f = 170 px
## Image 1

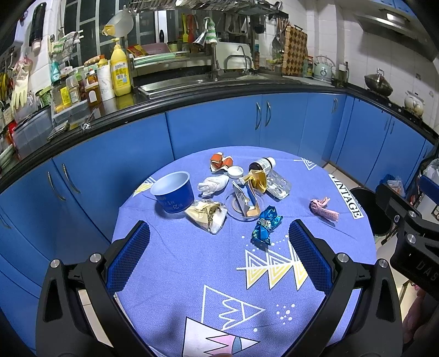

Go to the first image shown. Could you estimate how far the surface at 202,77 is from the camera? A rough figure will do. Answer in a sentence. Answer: The distance between the lens and the surface at 202,77 is 88 cm.
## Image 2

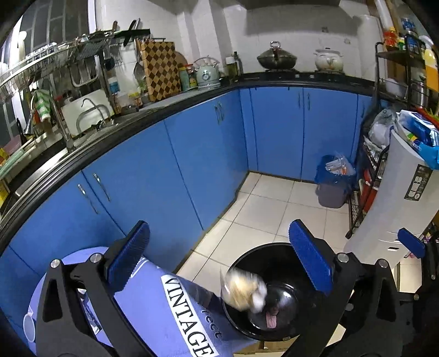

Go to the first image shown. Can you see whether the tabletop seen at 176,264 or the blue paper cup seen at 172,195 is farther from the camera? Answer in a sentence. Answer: Of the two, the tabletop seen at 176,264 and the blue paper cup seen at 172,195, the farther is the blue paper cup.
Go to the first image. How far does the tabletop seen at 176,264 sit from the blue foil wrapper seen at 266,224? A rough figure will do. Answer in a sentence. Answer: The distance separating the blue foil wrapper seen at 266,224 and the tabletop seen at 176,264 is roughly 17 cm.
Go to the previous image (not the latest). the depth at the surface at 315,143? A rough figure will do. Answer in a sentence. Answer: Measured from the camera, the surface at 315,143 is 102 cm away.
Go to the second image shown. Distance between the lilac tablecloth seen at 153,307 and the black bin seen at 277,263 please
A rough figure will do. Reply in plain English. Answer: Straight-line distance, the lilac tablecloth seen at 153,307 to the black bin seen at 277,263: 30 cm.
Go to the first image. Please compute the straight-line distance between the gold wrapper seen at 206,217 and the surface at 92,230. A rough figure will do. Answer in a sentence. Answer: The distance of the gold wrapper seen at 206,217 from the surface at 92,230 is about 50 cm.
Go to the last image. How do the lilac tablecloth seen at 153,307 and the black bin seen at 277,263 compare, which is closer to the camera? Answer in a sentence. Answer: Of the lilac tablecloth seen at 153,307 and the black bin seen at 277,263, the one in front from the camera's view is the lilac tablecloth.
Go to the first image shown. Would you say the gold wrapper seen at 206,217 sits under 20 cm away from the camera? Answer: nope
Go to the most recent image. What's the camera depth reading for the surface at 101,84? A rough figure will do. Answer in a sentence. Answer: The picture puts the surface at 101,84 at a depth of 73 cm.
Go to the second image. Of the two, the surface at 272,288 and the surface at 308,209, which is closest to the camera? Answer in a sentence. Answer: Comparing how far the surface at 272,288 and the surface at 308,209 are from the camera, the nearer is the surface at 272,288.
